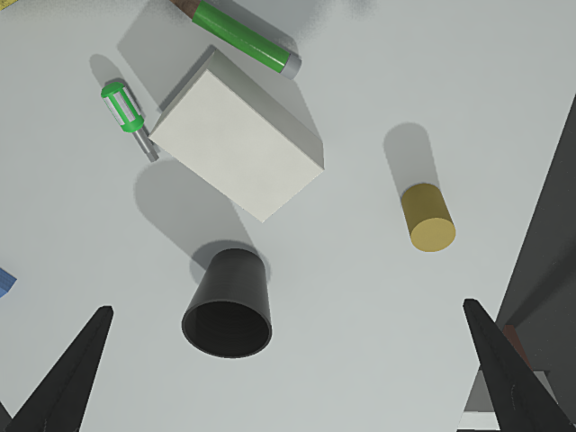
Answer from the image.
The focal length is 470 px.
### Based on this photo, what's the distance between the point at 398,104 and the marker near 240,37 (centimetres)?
14.1 centimeters

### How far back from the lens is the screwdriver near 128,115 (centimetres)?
39.0 centimeters

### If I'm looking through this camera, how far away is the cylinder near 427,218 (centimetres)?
40.1 centimeters

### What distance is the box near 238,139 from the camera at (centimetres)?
36.9 centimeters

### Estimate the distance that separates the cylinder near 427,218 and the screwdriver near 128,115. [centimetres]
26.4 centimeters

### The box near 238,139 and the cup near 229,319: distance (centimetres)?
21.8 centimeters

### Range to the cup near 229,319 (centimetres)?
50.4 centimeters

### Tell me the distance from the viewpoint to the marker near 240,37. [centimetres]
35.2 centimeters

